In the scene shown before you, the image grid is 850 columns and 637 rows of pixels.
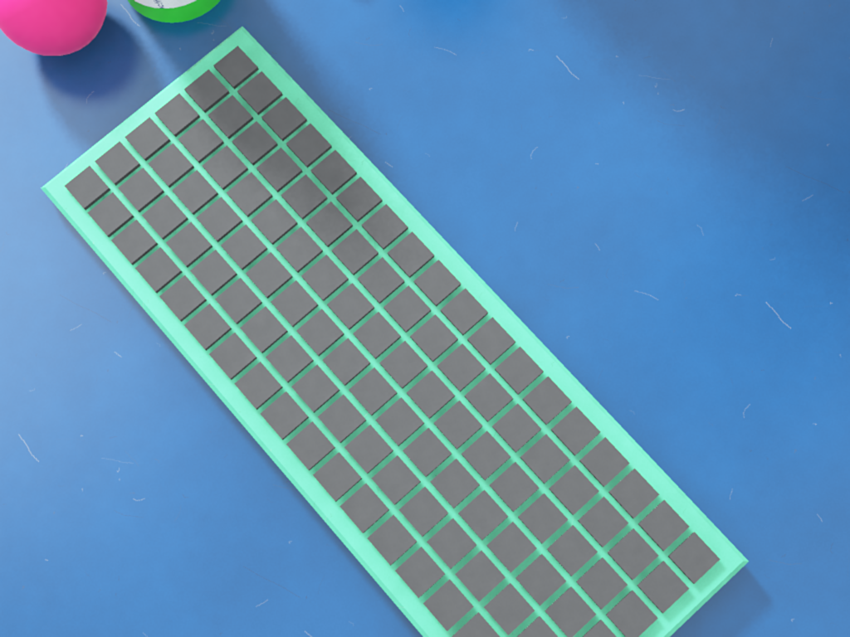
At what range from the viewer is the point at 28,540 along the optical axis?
53.7cm

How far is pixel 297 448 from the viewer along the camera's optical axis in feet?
1.724

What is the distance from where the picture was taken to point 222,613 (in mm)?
526

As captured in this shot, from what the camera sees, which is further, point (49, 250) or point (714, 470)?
point (49, 250)

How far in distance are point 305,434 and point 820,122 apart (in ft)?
0.975

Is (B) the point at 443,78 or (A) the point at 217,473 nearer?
(A) the point at 217,473

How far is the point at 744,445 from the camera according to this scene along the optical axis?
53.4 cm

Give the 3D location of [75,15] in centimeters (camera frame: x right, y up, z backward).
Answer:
(-17.0, 14.8, -55.7)

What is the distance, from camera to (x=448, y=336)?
53.5cm

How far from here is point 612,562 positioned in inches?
20.07

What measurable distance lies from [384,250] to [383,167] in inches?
1.96

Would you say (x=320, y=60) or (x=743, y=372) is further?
(x=320, y=60)

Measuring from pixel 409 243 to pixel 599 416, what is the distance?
121 millimetres

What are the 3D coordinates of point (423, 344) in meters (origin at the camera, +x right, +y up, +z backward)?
(-0.001, -0.012, -0.535)

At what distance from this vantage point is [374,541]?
1.685 ft

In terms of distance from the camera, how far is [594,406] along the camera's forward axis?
52.7 cm

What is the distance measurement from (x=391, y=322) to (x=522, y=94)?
0.139 metres
